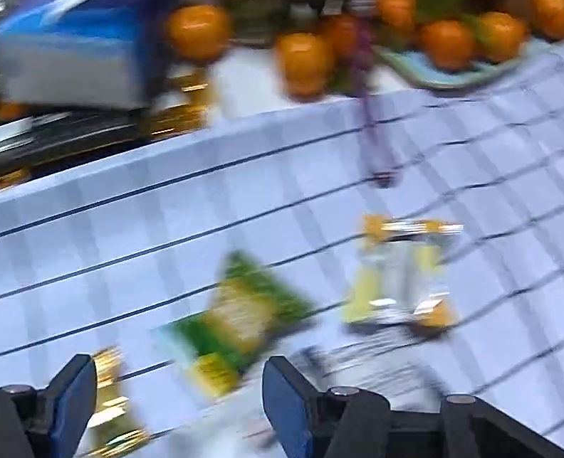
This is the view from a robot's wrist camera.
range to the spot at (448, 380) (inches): 9
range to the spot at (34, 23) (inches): 12
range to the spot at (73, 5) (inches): 12
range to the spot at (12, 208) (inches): 11
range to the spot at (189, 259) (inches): 11
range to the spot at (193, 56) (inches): 14
